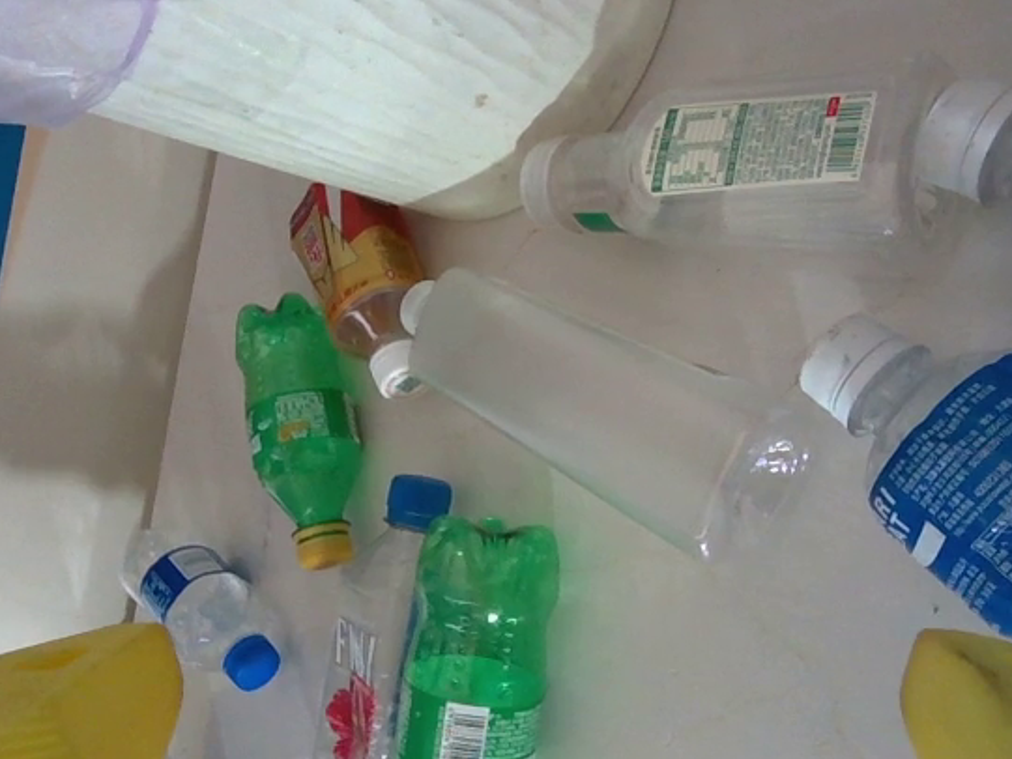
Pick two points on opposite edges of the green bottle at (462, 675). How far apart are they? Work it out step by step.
Real size ≈ 5.8 cm
Opposite edges: (405, 669), (544, 686)
Apparent size = √((544 − 405)² + (686 − 669)²) = 140 px
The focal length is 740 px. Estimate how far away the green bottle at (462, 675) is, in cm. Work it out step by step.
Distance = focal length × real size / apparent size = 740 × 5.8 / 140 = 30.7 cm
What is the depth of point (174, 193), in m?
0.68
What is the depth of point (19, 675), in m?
0.07
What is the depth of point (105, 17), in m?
0.21
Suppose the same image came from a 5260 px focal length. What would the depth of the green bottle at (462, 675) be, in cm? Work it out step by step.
Distance = focal length × real size / apparent size = 5260 × 5.8 / 140 = 217.9 cm
